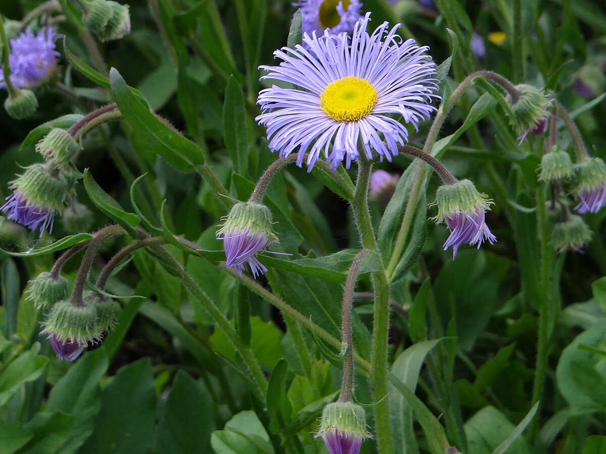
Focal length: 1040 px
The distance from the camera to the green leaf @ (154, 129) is 23.9cm.
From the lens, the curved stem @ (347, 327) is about 21.8cm away.
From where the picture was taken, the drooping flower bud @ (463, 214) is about 22.4cm away.
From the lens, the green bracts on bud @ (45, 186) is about 24.2cm away.
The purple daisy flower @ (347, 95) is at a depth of 23.2cm.
